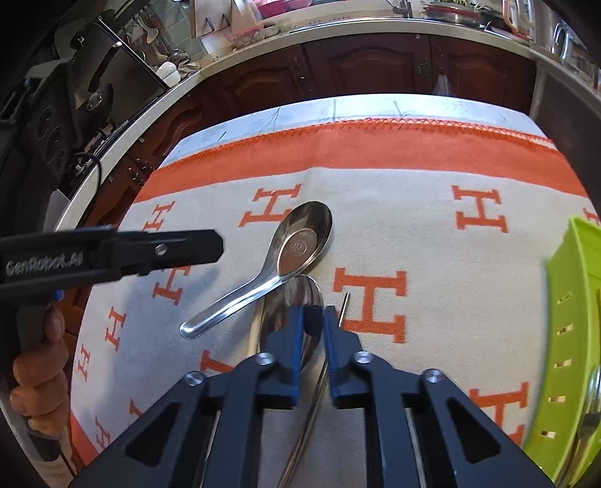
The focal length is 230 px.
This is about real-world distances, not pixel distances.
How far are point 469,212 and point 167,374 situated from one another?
26.7cm

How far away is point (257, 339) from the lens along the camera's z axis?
0.136m

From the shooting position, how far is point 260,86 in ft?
1.909

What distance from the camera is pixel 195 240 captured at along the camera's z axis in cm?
9.1

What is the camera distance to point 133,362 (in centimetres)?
15.3

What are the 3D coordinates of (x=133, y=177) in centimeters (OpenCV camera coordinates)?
(-42.1, -19.0, 40.2)

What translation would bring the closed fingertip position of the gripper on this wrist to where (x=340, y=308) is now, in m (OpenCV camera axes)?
(0.017, -0.006, 0.006)

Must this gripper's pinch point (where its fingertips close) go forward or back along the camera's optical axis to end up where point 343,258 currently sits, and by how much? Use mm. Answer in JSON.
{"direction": "forward", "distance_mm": 21}

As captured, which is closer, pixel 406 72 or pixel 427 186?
pixel 427 186

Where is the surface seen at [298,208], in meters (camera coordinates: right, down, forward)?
(-0.009, -0.036, 0.168)

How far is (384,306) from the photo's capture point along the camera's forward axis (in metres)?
0.128

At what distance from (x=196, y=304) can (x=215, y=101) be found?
0.796 m

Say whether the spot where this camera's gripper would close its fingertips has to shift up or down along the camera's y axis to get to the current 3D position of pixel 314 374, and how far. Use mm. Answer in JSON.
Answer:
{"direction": "down", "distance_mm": 30}

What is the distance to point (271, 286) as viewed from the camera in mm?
143

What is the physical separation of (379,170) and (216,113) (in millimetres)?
758

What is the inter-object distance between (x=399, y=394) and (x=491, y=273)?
11.1cm

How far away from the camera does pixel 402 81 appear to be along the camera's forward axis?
0.502 m

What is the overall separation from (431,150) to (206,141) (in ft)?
1.125

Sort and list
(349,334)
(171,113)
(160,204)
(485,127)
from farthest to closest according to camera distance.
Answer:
(171,113)
(160,204)
(485,127)
(349,334)

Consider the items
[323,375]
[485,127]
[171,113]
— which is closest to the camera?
[323,375]

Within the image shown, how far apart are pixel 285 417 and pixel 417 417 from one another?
0.080 m

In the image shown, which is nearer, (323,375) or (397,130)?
(323,375)

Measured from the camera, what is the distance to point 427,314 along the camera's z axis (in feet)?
0.388

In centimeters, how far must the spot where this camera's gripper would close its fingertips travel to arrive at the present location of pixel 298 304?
1.3

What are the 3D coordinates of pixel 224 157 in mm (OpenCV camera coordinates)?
(-114, -132, 268)

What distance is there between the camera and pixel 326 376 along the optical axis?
0.117 meters
